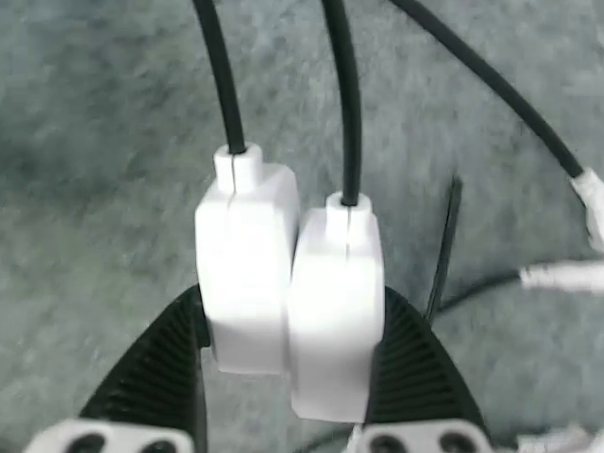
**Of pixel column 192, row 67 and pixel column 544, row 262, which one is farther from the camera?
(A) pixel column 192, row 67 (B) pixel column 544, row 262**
B

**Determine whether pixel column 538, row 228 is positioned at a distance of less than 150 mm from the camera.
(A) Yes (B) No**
B

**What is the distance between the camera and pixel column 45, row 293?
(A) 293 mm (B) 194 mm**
B

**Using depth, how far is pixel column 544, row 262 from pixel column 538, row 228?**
17 mm.

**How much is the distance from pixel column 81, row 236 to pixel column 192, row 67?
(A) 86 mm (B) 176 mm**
A

